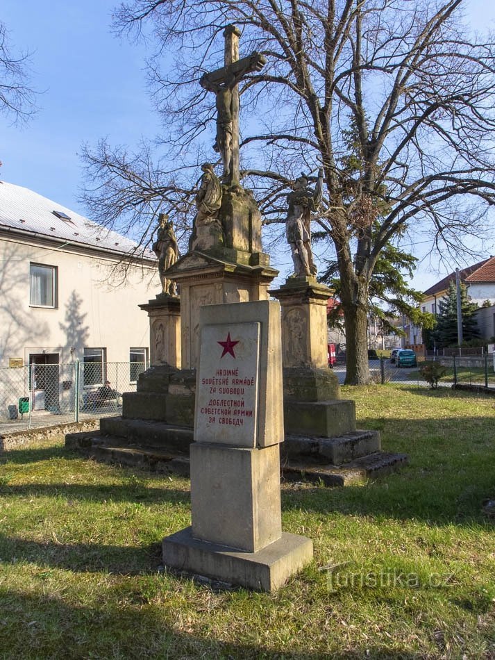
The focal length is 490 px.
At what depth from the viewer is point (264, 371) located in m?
3.52

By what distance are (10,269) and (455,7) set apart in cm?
1635

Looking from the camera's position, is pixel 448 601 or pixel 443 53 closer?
pixel 448 601

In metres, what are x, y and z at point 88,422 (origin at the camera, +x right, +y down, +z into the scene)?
(-3.65, 2.11, 11.15)

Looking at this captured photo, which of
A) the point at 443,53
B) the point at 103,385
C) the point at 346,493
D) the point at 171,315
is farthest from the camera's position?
the point at 103,385

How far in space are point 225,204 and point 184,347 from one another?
7.76ft

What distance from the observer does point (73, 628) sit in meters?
2.85

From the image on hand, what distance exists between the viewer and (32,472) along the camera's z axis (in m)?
6.83

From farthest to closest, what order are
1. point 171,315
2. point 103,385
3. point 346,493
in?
point 103,385 → point 171,315 → point 346,493

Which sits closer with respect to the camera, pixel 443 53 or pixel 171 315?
pixel 171 315

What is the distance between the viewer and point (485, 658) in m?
2.49

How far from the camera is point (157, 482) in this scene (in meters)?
6.04

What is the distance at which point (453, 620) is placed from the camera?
2.80m

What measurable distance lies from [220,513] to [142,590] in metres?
0.71

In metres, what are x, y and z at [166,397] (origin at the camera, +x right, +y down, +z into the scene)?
(-1.32, 1.09, 7.88)

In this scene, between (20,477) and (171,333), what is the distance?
346cm

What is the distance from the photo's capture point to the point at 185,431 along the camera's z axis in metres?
7.14

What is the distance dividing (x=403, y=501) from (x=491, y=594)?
5.95 ft

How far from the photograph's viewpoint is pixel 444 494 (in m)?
5.09

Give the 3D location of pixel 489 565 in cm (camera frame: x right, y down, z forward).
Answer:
(174, 169, 350)

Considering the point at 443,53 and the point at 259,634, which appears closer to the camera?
the point at 259,634

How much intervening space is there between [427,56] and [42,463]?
14837 millimetres

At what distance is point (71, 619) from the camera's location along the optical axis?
9.66ft
